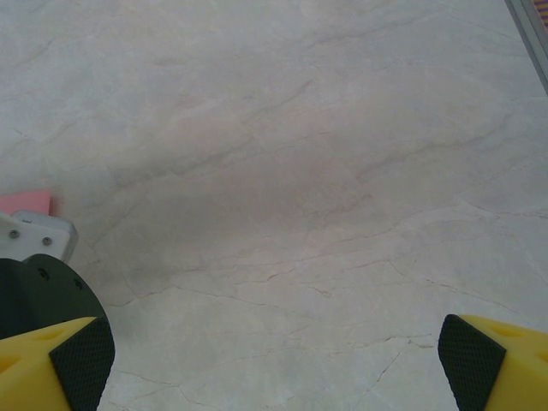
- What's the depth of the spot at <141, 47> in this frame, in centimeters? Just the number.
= 42.4
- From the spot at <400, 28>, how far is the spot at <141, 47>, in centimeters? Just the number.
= 31.8
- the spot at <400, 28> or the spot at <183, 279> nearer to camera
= spot at <183, 279>
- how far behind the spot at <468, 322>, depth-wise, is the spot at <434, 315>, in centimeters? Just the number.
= 20.7
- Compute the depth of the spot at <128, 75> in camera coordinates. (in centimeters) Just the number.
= 41.1
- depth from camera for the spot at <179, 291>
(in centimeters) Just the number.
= 31.8
